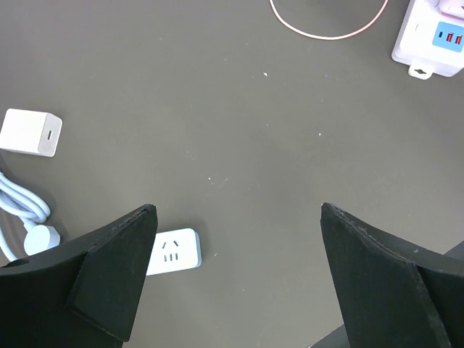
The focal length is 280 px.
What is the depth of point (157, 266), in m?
0.312
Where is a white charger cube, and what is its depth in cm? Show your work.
Position in the image: (31, 132)
Edge pixels: (27, 154), (33, 111)
Apparent size = sqrt((33 - 27)^2 + (154 - 111)^2) = 43 px
Real size: about 5.6 cm
Depth = focal length * real size / apparent size = 280 * 5.6 / 43 = 36.5 cm
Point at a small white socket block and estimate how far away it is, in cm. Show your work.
Position in the image: (172, 251)
Edge pixels: (169, 231), (175, 270)
Apparent size = sqrt((175 - 169)^2 + (270 - 231)^2) = 39 px
Real size: about 4.3 cm
Depth = focal length * real size / apparent size = 280 * 4.3 / 39 = 30.9 cm
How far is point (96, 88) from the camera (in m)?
0.391
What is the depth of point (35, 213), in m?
0.339
